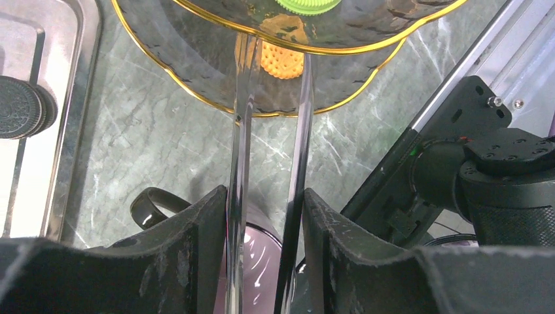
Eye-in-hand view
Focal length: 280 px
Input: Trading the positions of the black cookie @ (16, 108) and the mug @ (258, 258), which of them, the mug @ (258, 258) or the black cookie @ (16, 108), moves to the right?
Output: The black cookie
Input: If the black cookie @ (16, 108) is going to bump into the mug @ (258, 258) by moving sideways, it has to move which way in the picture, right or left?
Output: Right
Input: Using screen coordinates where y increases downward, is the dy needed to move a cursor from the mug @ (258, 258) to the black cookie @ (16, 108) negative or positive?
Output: Negative
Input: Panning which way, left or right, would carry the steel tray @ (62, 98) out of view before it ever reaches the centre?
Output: Right
